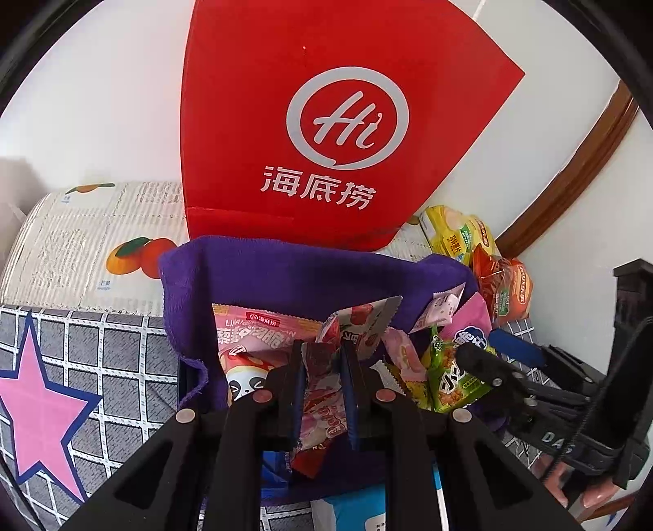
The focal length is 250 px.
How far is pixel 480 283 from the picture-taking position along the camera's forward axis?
11.98 inches

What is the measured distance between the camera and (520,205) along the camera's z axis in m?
0.44

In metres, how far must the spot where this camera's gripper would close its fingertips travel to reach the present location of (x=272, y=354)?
0.04

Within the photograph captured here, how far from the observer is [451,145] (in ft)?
0.53

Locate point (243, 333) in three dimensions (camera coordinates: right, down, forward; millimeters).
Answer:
(-52, 33, 158)

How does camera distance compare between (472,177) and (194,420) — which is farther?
(472,177)

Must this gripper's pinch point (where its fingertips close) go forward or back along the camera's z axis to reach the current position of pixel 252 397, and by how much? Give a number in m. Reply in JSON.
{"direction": "back", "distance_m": 0.055}

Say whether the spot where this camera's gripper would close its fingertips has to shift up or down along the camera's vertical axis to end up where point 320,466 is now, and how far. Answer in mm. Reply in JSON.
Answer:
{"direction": "down", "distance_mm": 103}

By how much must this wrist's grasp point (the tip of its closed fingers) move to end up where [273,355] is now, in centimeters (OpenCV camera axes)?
(-3.1, 1.2, 2.5)

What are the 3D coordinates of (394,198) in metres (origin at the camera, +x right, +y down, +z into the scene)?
(0.066, -0.079, 0.215)

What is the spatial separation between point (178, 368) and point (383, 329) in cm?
13.7

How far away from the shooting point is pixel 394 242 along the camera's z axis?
342 millimetres

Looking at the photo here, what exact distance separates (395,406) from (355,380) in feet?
0.07

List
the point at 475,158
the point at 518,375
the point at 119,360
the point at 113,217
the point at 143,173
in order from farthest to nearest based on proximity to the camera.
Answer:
1. the point at 475,158
2. the point at 143,173
3. the point at 113,217
4. the point at 119,360
5. the point at 518,375

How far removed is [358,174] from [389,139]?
0.129ft

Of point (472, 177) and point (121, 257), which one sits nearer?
point (121, 257)

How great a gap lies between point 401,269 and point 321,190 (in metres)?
0.13

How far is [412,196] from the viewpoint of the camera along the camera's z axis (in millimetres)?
216

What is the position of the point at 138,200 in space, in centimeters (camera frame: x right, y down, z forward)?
(-22.2, -10.1, 23.2)

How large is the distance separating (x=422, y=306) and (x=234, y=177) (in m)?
0.24

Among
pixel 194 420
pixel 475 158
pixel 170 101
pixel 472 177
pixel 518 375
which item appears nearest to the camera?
pixel 194 420

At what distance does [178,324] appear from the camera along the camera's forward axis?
15.3 centimetres

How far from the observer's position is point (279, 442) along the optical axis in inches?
2.54

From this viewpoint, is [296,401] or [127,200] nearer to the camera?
[296,401]

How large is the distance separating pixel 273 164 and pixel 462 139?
0.507ft

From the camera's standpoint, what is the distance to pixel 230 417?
0.07m

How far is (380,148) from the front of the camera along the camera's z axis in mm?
164
